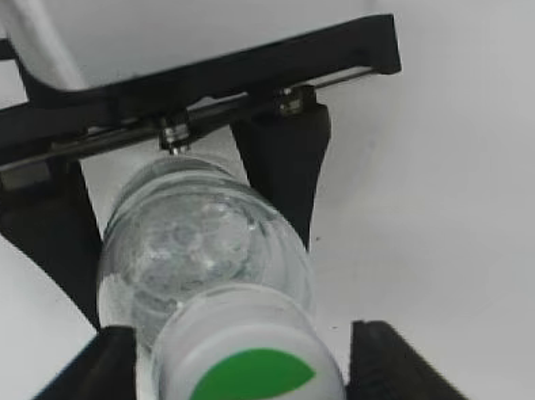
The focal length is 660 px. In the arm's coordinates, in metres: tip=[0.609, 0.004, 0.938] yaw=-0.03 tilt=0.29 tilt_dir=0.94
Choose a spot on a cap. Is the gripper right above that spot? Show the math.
Cap: pixel (247, 397)
Spot straight below the gripper: (248, 374)
Offset right in the image ≈ -0.003 m
Offset up in the image ≈ 0.003 m
Image right, in the arm's axes = (cos(yaw), sin(yaw)) = (cos(-0.03), sin(-0.03)) = (1.000, -0.030)
Image up, in the arm's axes = (-sin(yaw), cos(yaw)) = (0.030, 1.000)
Move = offset right × image right + offset up × image up = -0.003 × (1.000, -0.030) + 0.003 × (0.030, 1.000) = (-0.003, 0.003) m
Target = tip + move = (0.609, 0.004) + (-0.003, 0.003) = (0.606, 0.007) m
Distance to move = √((-0.003)² + 0.003²) = 0.004 m
Lined up (within 0.02 m)? 0.004 < 0.02, so yes
